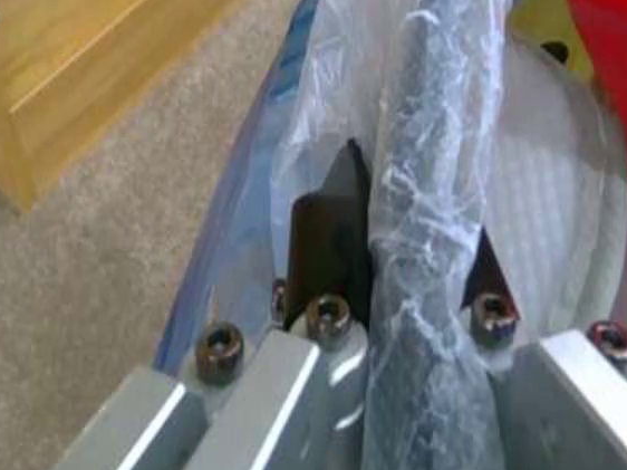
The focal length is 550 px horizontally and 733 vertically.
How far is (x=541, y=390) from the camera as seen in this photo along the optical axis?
0.08 m

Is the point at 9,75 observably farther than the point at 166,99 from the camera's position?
No

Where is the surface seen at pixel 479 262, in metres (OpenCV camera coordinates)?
(0.030, 0.004, 0.100)

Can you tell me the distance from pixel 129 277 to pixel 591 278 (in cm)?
41.4

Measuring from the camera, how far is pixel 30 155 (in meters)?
0.45

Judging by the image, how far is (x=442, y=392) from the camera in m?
0.09

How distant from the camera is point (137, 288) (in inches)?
18.61

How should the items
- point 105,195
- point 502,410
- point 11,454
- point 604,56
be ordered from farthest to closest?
point 105,195, point 11,454, point 604,56, point 502,410

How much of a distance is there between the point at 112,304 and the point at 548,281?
0.40 meters

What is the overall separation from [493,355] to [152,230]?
44.3cm

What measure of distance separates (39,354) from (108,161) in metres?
0.15

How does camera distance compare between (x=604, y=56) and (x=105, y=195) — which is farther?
(x=105, y=195)

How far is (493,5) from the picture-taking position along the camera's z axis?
0.10 meters

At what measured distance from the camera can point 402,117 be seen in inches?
3.73

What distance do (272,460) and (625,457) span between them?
0.04 m

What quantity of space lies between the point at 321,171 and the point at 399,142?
2.8 cm

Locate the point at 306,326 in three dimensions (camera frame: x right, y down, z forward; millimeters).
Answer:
(-1, 12, 95)

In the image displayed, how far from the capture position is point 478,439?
3.40 inches

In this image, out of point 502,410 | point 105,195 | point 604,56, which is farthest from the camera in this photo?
point 105,195

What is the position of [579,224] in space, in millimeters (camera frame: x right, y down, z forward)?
(63, -2, 128)

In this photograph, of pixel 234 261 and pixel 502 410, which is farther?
pixel 234 261

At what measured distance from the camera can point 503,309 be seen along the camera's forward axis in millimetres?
92

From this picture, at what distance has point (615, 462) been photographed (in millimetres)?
67
